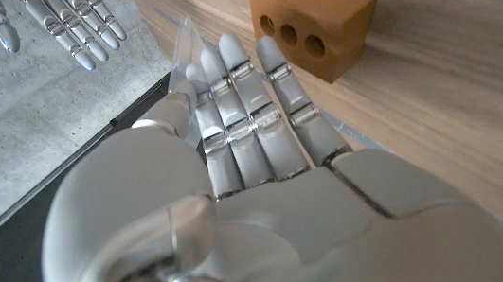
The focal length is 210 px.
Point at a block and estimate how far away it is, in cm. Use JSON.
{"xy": [312, 13], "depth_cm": 15.5}
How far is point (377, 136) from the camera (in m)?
0.228
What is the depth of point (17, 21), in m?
0.613
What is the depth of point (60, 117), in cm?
80.9
